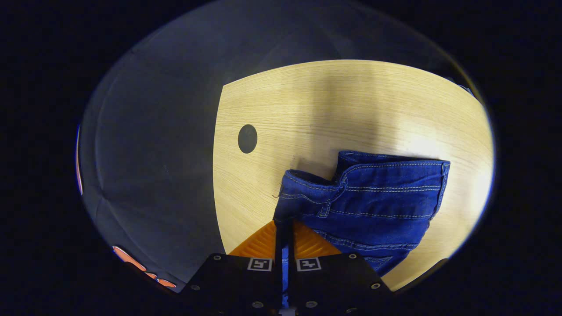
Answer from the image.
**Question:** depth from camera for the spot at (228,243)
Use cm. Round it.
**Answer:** 38 cm, roughly.

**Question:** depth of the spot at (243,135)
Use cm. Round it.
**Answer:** Roughly 26 cm from the viewpoint.

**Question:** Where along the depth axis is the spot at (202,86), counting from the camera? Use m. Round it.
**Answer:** Estimated at 0.26 m.

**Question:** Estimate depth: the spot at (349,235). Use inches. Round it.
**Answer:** Its depth is about 5 in.

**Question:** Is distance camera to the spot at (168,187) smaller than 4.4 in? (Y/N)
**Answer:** N.

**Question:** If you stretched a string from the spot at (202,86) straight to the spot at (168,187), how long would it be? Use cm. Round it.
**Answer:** They're about 28 cm apart.

